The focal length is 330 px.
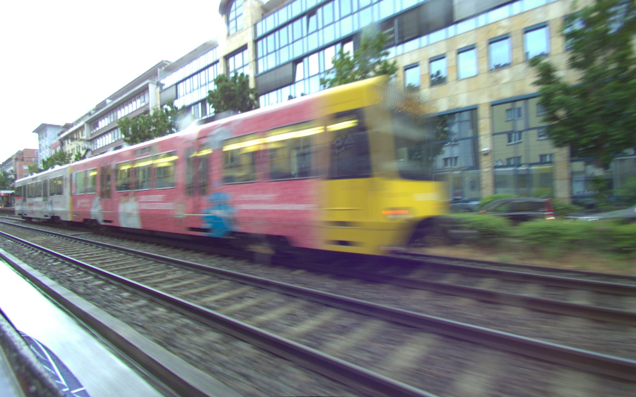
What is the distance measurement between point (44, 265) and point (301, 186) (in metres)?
6.05

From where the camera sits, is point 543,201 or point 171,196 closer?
point 171,196

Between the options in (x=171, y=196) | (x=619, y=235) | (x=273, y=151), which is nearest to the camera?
(x=619, y=235)

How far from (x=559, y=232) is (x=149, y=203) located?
444 inches

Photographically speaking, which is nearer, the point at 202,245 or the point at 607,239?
the point at 607,239

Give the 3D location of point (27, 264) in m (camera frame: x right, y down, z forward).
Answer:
(-6.27, 1.44, 7.25)

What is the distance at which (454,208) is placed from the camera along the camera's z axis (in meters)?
5.11

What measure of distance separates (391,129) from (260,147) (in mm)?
5981

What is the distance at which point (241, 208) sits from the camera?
7.73m

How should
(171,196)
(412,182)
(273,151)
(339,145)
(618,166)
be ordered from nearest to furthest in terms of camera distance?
(412,182) → (339,145) → (171,196) → (273,151) → (618,166)

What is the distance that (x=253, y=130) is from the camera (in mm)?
7498

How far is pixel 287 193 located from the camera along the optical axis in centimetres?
674

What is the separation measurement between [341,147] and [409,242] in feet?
6.37

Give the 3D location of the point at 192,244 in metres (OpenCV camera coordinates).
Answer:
(-3.71, 1.40, 10.20)

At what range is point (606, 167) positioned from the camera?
40.8 ft

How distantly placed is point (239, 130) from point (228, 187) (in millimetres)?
1347

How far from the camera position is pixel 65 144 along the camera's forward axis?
7614 centimetres

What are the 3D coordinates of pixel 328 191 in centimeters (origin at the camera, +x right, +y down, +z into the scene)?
(28, -11, 605)

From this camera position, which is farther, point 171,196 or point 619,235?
point 171,196

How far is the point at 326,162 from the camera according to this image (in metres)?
6.19

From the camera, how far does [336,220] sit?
5.92m

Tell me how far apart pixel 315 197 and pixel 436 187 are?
2.25m

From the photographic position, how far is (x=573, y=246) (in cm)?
652
